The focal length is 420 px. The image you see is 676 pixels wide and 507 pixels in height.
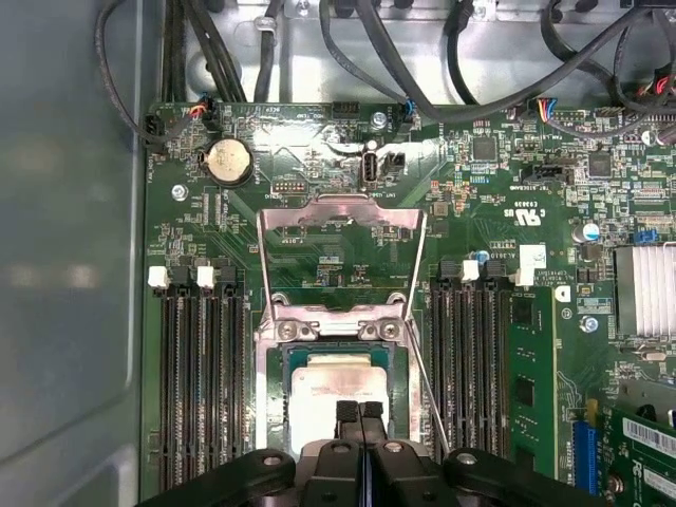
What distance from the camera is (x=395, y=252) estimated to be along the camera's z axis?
0.651ft

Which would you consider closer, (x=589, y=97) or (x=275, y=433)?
(x=275, y=433)

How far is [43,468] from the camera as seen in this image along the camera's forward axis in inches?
5.02

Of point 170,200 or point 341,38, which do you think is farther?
point 341,38

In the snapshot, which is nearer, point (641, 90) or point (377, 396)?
point (377, 396)

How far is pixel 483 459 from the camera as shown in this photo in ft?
0.351

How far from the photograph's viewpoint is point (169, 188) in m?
0.196

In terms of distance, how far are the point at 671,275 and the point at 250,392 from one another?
0.202m

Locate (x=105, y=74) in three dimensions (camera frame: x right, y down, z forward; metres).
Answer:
(-0.087, -0.070, 0.158)

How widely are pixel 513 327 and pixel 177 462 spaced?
0.533 ft

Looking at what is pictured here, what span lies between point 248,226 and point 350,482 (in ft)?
0.424

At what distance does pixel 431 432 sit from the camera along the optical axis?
19.2 cm

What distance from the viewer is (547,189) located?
0.203m

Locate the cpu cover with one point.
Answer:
(340,209)

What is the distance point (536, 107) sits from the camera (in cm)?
19.0

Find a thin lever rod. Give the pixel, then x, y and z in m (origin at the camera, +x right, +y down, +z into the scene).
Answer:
(427, 385), at (0.041, 0.057, 0.189)

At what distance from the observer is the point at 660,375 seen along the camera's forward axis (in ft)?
0.653

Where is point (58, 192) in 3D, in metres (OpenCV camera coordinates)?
(-0.090, -0.021, 0.134)

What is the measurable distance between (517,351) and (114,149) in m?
0.192
